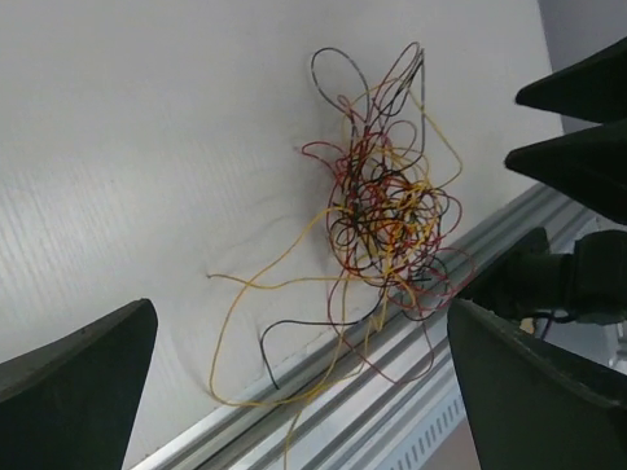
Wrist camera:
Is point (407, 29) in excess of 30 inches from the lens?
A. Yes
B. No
B

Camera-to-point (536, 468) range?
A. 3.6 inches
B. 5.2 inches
A

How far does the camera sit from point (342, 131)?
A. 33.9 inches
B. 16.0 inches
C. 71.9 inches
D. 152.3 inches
B

